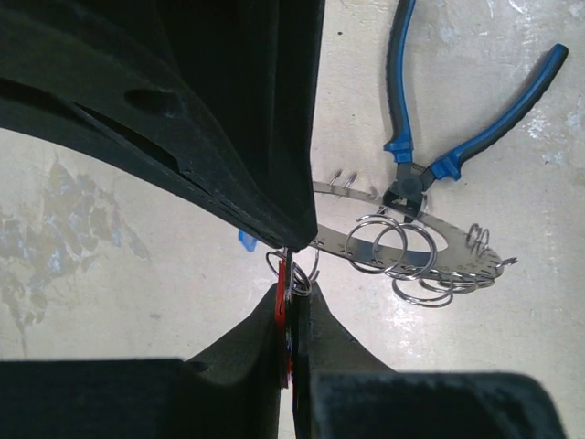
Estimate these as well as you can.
Would you say pixel (x=496, y=292) lies more than 660 mm from where the camera is? Return a boolean. -> false
Is pixel (x=540, y=100) in front of pixel (x=258, y=139), as seen from the camera? Return a boolean. -> false
please estimate depth for pixel (x=453, y=40) -> around 258 mm
